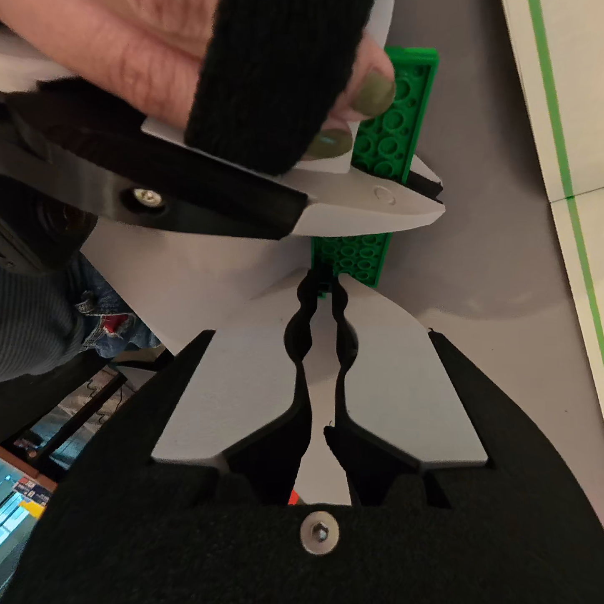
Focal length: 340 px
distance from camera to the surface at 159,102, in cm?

approximately 6.8cm

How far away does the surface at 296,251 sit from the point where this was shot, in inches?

approximately 7.1in

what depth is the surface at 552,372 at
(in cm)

approximately 15.7cm

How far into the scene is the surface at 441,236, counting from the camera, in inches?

approximately 5.5in

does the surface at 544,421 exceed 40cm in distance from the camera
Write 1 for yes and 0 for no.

0

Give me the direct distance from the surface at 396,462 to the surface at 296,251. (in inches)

approximately 5.2in

